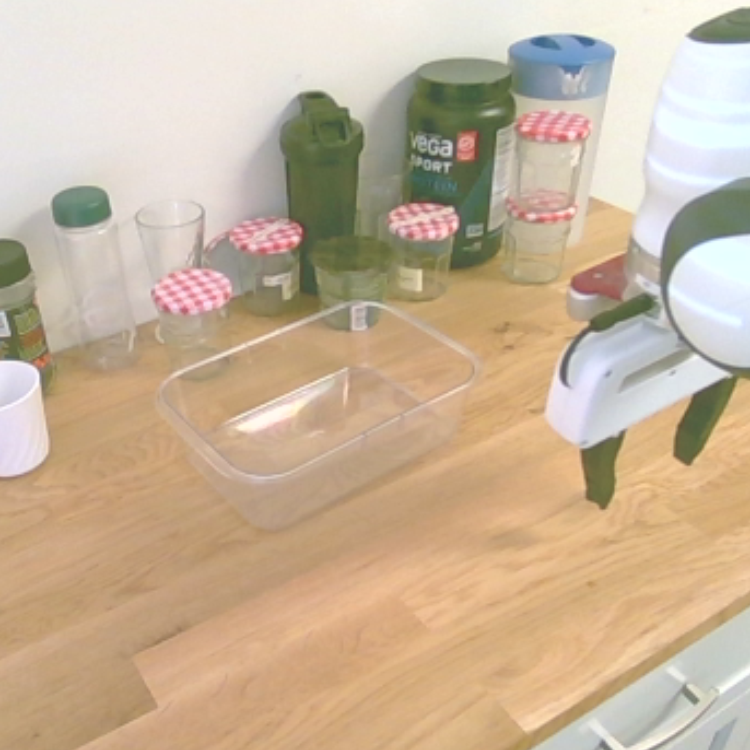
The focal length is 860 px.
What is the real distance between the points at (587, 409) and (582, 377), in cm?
2.4
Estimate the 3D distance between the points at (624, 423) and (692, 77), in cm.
22.4
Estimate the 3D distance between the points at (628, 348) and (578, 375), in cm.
3.3
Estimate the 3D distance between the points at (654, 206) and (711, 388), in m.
0.186
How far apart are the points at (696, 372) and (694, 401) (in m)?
0.074
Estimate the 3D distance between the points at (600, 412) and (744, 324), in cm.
17.4
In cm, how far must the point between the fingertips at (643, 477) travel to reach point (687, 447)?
4.2
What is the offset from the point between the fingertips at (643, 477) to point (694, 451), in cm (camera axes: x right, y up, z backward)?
3.7, 2.1, 0.5
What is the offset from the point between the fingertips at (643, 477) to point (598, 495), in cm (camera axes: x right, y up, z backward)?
-4.4, -1.2, 2.1
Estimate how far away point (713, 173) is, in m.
0.469
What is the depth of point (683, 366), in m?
0.576
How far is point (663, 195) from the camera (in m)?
0.498
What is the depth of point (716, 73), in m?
0.446
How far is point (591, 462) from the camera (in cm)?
63.7
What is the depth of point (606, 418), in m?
0.570
